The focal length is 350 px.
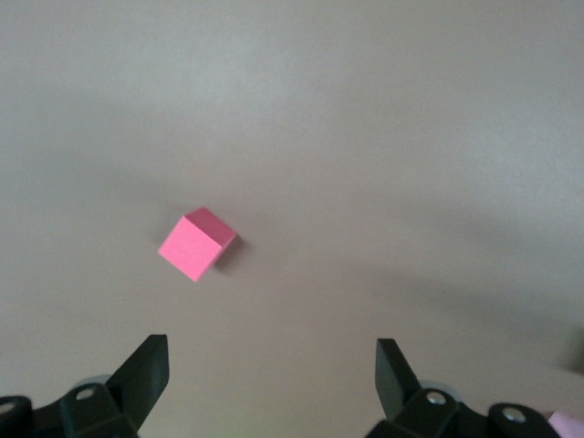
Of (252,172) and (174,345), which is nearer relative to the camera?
(252,172)

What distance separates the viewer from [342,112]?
41.8cm

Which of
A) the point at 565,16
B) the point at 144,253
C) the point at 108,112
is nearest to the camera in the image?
the point at 565,16

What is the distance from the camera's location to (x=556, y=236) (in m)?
0.417

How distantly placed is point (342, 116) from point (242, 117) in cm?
12.3

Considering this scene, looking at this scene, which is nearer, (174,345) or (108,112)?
(108,112)

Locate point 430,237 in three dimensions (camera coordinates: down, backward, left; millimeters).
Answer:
(18, -438, -168)

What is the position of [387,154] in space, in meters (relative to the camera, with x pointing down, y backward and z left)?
(-0.082, -0.422, -0.110)

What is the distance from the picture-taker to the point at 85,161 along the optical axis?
0.478 m

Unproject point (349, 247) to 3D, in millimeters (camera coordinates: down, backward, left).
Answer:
(32, -455, -71)

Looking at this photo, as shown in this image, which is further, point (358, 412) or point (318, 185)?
point (358, 412)

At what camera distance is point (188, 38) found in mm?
423

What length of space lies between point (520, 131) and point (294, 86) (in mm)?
264

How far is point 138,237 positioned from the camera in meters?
0.494

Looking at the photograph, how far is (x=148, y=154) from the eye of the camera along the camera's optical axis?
1.520 feet

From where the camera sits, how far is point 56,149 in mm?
479

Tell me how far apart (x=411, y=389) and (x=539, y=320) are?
1.442 feet

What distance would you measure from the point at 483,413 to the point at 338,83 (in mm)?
479

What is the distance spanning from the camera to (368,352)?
19.11 inches

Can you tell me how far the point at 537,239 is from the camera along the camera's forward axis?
420 millimetres

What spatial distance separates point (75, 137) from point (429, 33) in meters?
0.461

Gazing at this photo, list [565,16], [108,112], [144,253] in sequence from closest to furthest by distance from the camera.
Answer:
[565,16] → [108,112] → [144,253]

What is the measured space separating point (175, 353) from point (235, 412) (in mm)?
130
